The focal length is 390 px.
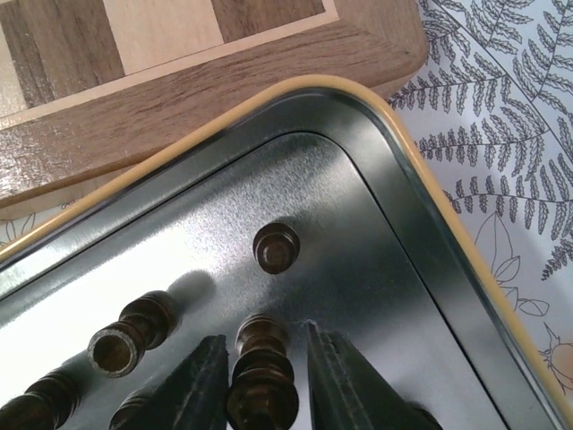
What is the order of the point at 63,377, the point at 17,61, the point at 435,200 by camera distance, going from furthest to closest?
the point at 63,377, the point at 17,61, the point at 435,200

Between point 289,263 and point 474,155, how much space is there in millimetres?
77

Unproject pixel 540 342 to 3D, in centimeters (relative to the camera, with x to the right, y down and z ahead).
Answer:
(8.8, 4.4, 13.6)

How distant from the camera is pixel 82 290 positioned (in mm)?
128

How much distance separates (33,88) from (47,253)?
0.06 meters

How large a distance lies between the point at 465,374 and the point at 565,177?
0.251 ft

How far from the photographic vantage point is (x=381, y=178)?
131mm

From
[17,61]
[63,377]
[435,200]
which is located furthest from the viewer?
[63,377]

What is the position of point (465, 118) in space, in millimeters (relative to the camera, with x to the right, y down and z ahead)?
(62, -33, 136)

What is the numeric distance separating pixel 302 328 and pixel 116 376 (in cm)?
6.0

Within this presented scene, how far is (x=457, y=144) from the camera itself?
5.34 inches

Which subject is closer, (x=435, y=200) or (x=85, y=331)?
(x=435, y=200)

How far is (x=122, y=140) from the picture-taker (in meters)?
0.11

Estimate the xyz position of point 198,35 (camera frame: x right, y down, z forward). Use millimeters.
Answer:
(-25, -51, 108)

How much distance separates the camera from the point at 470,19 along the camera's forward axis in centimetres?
13.6

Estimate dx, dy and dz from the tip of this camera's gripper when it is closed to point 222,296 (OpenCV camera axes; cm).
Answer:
(-1.9, -0.7, 3.5)

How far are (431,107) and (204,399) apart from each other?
11.7 centimetres

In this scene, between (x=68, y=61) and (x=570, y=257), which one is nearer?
(x=68, y=61)

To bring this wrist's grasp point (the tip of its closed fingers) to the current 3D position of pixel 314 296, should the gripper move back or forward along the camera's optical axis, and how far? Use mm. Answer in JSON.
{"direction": "forward", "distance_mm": 36}

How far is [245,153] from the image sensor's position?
0.425 ft

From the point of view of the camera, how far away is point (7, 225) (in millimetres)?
130

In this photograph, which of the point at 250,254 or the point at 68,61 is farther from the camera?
the point at 250,254

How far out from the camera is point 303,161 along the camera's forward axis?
0.13m

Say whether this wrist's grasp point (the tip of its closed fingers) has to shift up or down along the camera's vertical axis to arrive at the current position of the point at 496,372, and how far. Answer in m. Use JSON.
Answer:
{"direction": "down", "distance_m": 0.019}

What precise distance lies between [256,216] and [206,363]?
0.06m

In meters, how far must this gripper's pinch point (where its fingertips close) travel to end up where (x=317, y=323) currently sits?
0.04

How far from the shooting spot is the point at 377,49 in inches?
4.31
